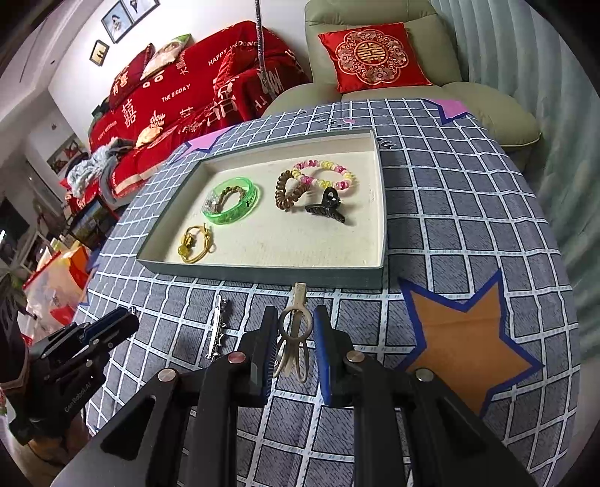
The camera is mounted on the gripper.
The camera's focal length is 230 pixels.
**How far from point 365,345 is the beige looped hair clip at 294,330? Give it in millimetres. Reply in plain English.**
The distance of the beige looped hair clip at 294,330 from point 365,345 is about 68 mm.

**Determine the distance from point 450,354 to point 312,191. Give it in millimetres. Reply in plain English.**
Measured point to point, point 450,354 and point 312,191 are 220 mm apart.

**depth of the beige looped hair clip at 294,330
Give it in millimetres. Reply in plain English.**
The camera's distance to the beige looped hair clip at 294,330 comes out to 122 mm.

**Point 432,111 is how far from point 184,145? Give it in millimetres. Reply in plain English.**
The distance separating point 184,145 and point 432,111 is roughly 648 mm.

**Is point 432,111 more distant from the camera than 190 mm? Yes or no?**
Yes

**Which one is more distant from the lens: point 424,94 or point 312,191? Reply in plain English.**
Of point 424,94 and point 312,191, the one with the larger depth is point 424,94.

**Which sits further from the lens, point 292,215 or point 184,145? Reply in plain English.**
Of the pair point 184,145 and point 292,215, the one farther out is point 184,145.

